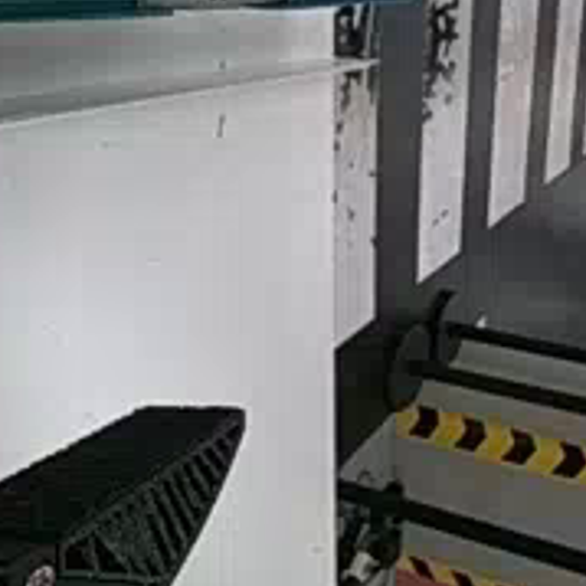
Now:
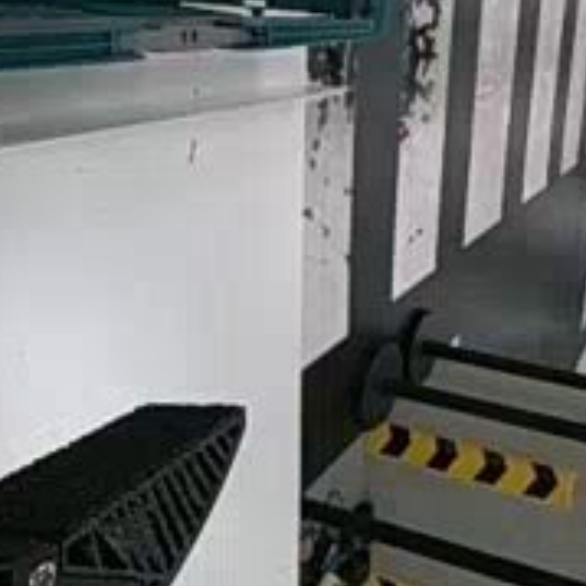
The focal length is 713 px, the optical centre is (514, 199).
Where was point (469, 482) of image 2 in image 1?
[498, 462]
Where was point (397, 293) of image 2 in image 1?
[423, 275]
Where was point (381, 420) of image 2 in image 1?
[409, 402]
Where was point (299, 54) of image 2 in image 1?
[324, 26]
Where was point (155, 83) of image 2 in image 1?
[182, 52]
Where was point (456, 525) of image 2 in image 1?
[486, 504]
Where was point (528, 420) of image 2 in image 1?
[555, 400]
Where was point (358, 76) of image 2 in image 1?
[380, 58]
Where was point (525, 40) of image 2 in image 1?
[546, 19]
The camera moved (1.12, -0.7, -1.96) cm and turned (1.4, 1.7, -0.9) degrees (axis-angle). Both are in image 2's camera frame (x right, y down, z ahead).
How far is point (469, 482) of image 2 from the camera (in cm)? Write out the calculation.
Match in image 1: (498, 462)
Lens distortion: small
Corrected for the turn = (498, 462) rotated by (-1.4, -1.7, 0.9) degrees = (472, 482)
Disparity in x = 472 - 469 = 3 px, too small to triangulate
Depth by eye: about 261.3 cm
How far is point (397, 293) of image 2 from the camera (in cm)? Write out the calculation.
Match in image 1: (423, 275)
Lens distortion: small
Corrected for the turn = (423, 275) rotated by (-1.4, -1.7, 0.9) degrees = (400, 291)
Disparity in x = 400 - 397 = 3 px, too small to triangulate
Depth by eye: about 274.8 cm
